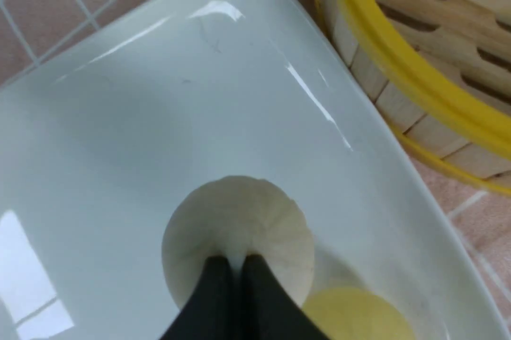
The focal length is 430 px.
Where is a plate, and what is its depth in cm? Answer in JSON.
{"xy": [206, 92], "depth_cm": 23.7}
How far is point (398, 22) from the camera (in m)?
0.205
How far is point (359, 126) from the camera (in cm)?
20.9
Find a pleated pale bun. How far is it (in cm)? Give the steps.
Pixel: (238, 219)
Edges: (162, 242), (312, 240)
Size in pixels = sqrt((312 - 162)**2 + (242 - 240)**2) = 150 px
True size ~ 4.5 cm
Depth = focal length * true size / size in pixels = 430 * 4.5 / 150 = 12.9 cm
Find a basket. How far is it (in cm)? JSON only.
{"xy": [452, 48], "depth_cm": 19.8}
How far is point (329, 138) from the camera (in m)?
0.217
